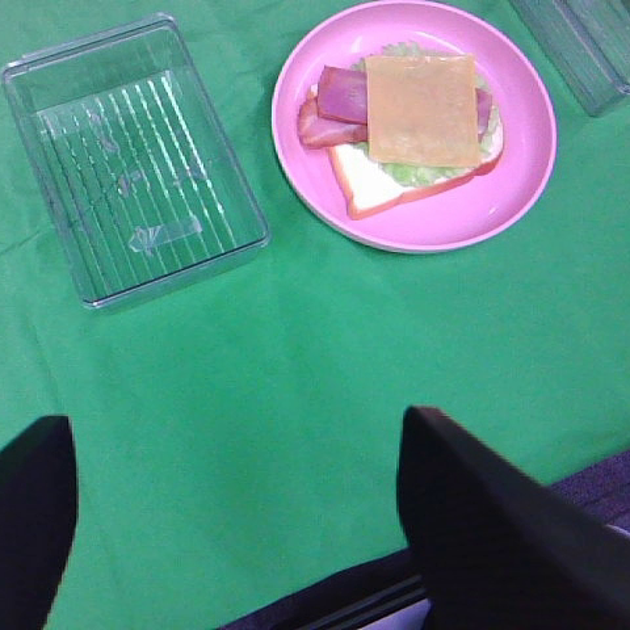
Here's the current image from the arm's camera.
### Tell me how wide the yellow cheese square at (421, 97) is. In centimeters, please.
8.1 centimeters

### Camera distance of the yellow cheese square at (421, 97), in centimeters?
48.2 centimeters

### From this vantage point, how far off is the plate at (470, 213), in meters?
0.488 meters

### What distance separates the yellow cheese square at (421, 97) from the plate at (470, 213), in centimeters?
9.3 centimeters

